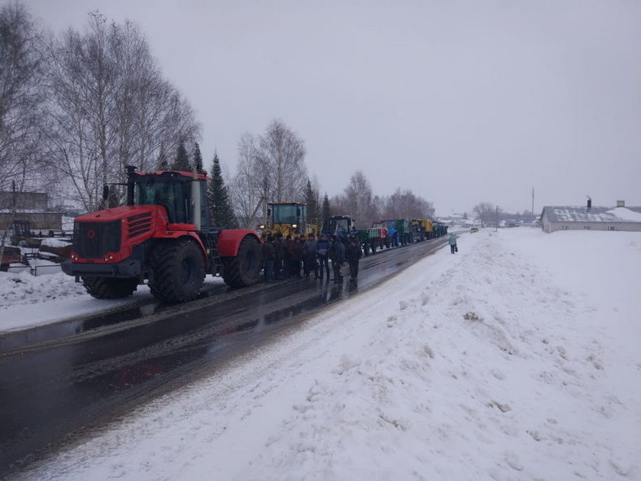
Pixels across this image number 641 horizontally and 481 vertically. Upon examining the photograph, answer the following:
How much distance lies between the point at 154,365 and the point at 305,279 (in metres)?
10.1

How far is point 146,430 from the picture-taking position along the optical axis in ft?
14.1

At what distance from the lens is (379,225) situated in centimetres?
4191

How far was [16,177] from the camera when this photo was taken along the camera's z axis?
1391cm

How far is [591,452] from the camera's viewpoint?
4184mm

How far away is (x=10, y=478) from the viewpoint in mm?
3535

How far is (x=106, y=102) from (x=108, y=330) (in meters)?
11.5

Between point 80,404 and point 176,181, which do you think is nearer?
point 80,404

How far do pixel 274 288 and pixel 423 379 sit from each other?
9485mm

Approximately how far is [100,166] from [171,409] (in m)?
14.1

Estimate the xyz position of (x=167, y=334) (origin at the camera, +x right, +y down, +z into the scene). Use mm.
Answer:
(-2874, 1778, 8000)

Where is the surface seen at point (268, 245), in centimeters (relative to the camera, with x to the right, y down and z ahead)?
(-187, 17, 1517)

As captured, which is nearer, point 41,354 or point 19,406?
point 19,406

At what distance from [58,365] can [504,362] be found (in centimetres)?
649

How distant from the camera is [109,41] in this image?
16.9m

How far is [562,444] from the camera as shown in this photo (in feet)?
13.9

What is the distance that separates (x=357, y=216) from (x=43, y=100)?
5073 centimetres

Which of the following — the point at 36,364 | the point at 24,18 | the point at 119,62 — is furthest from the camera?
the point at 119,62

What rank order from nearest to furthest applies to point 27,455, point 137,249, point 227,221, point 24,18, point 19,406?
point 27,455 → point 19,406 → point 137,249 → point 24,18 → point 227,221

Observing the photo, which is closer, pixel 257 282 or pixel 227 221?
pixel 257 282

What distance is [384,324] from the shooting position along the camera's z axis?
7.13m

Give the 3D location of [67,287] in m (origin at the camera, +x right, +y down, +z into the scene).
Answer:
(-7.23, 1.35, 12.15)

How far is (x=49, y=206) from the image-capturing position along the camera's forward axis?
56.0 ft
